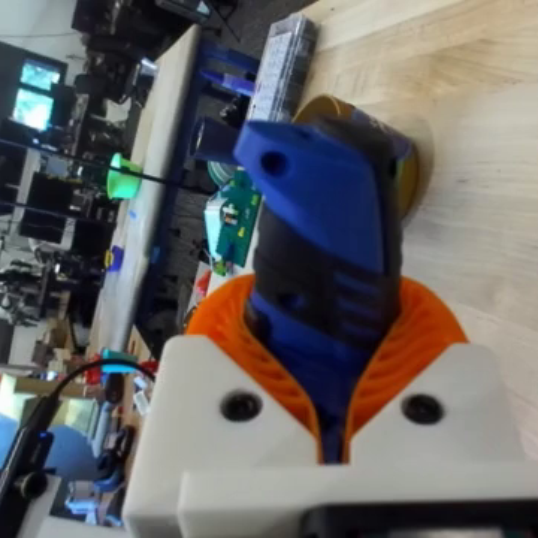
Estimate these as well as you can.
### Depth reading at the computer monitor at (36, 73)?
It's about 440.7 centimeters away.

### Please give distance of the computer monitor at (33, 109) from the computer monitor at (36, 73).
I'd say 29.5 centimeters.

